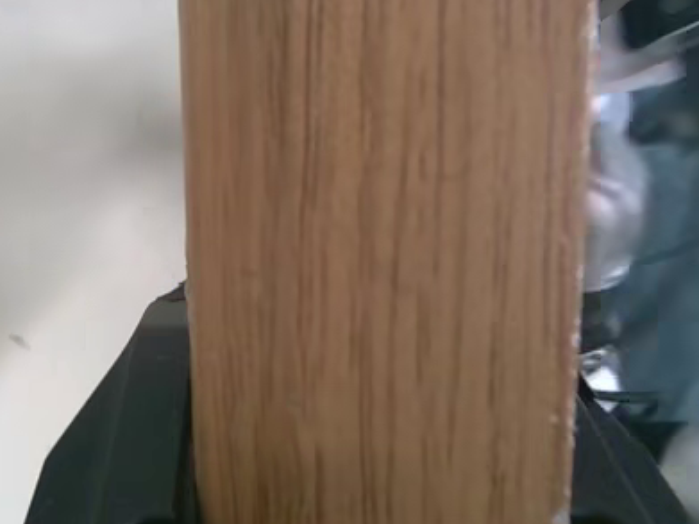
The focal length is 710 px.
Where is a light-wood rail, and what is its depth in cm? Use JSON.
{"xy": [381, 254], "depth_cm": 5.8}
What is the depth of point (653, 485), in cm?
6.4
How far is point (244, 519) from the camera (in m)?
0.060
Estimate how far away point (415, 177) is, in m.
0.058
